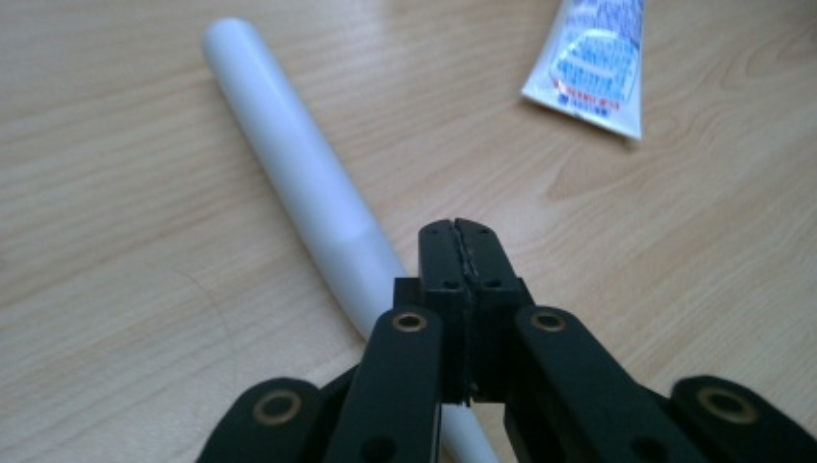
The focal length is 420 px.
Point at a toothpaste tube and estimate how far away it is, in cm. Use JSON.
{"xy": [582, 81], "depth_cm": 20.5}
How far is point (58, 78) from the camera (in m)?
0.170
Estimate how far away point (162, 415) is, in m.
0.118
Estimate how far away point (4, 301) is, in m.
0.126
